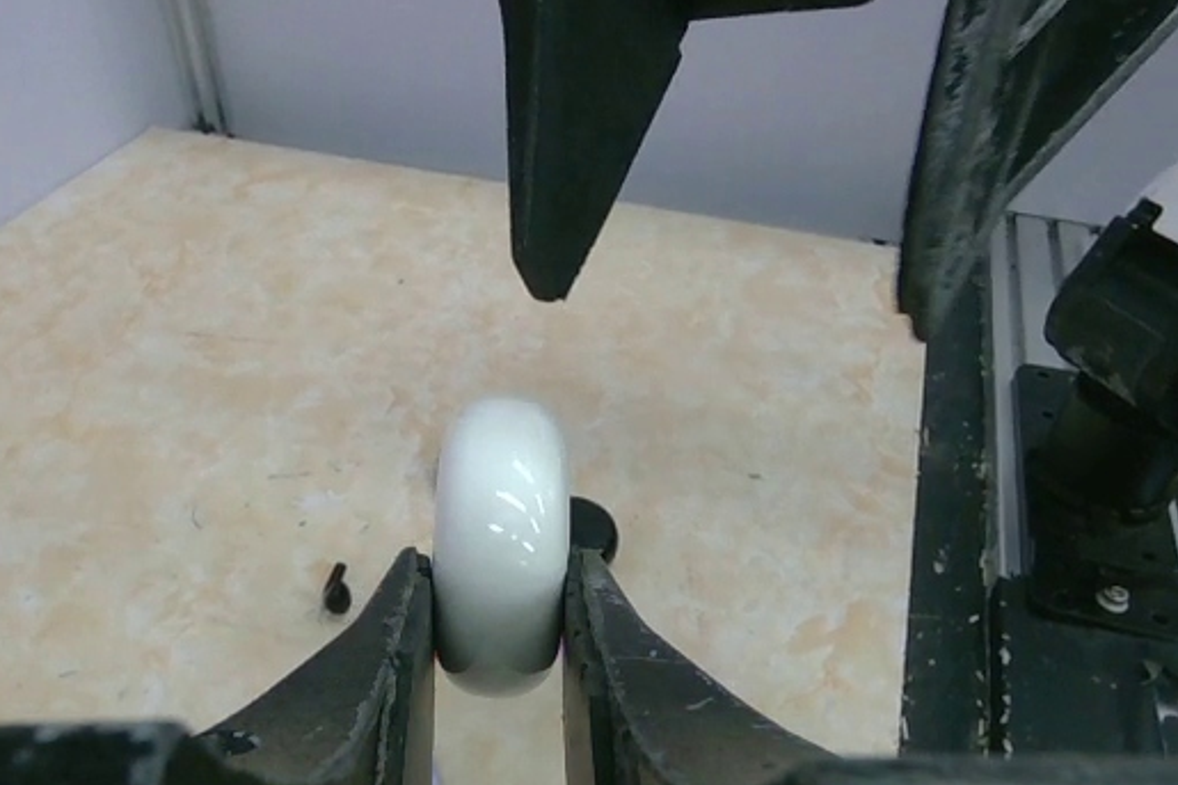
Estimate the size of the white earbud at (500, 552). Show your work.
True size ≈ 4.5 cm
Edges: (500, 399), (500, 694)
Size in pixels = 694 − 399 = 295 px
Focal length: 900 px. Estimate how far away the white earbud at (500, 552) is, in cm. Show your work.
Distance from the camera = focal length × true size / size in pixels = 900 × 4.5 / 295 = 13.7 cm
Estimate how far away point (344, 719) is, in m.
0.09
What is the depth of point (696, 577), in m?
0.45
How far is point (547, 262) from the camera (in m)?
0.15
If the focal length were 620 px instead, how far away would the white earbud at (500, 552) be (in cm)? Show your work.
Distance from the camera = focal length × true size / size in pixels = 620 × 4.5 / 295 = 9.5 cm
